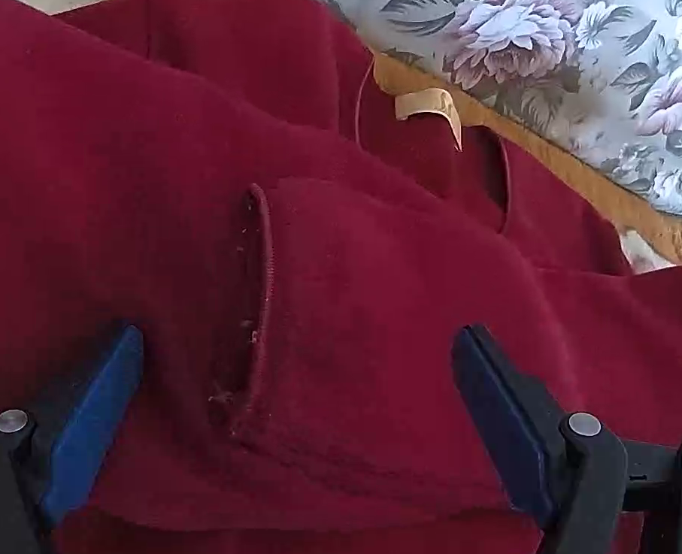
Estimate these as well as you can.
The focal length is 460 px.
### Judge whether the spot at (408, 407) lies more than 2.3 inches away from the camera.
yes

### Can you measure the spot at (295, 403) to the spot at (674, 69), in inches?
Roughly 13.4 inches.

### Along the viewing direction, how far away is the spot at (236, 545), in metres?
Estimated at 0.116 metres.

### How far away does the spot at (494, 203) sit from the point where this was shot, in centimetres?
Close to 21.6 centimetres.

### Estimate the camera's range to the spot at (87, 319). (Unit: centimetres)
I'd say 9.7 centimetres.

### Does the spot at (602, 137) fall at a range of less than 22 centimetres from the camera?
no

